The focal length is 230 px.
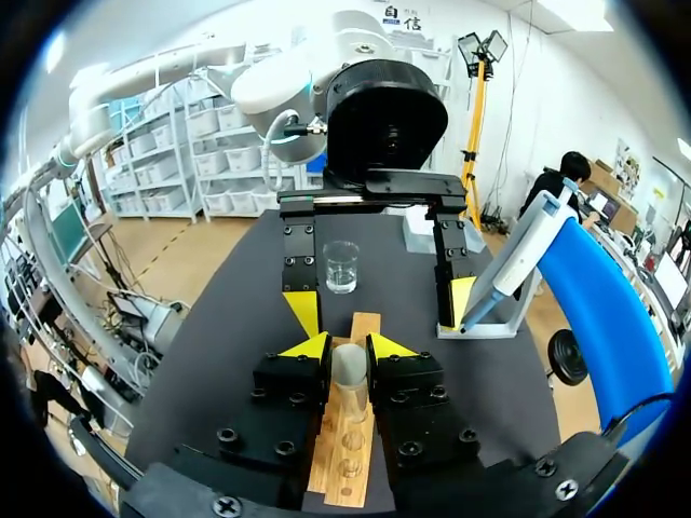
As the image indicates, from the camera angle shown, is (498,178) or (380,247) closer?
(380,247)

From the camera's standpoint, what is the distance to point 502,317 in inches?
14.56

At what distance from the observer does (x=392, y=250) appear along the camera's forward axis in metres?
0.549

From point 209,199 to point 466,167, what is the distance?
2.387 meters

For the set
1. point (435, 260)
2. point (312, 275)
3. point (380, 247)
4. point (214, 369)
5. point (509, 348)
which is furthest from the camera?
point (380, 247)

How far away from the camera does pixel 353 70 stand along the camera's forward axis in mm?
90

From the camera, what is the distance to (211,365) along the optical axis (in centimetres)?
28.8

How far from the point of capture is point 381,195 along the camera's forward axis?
0.145m

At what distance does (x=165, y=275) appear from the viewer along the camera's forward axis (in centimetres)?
148.5

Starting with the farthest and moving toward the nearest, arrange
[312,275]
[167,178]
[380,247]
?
[167,178], [380,247], [312,275]

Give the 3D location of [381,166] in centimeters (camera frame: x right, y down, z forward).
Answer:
(2.1, -5.7, 14.4)

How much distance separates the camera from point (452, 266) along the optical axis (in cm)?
13.9

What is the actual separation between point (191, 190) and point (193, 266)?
111.4 cm

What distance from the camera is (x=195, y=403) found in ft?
0.748

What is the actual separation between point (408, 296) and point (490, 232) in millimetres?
2265

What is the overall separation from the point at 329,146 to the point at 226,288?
16.58 inches

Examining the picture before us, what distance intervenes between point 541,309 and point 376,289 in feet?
5.593

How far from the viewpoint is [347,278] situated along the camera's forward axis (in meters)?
0.412

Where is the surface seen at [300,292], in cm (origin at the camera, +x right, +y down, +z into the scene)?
(-2.8, 2.4, 12.8)

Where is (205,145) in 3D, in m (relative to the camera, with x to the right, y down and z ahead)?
(-1.703, -1.260, 2.079)

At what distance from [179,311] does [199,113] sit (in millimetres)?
1651

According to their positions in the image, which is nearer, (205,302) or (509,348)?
(509,348)

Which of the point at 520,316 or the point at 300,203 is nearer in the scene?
the point at 300,203
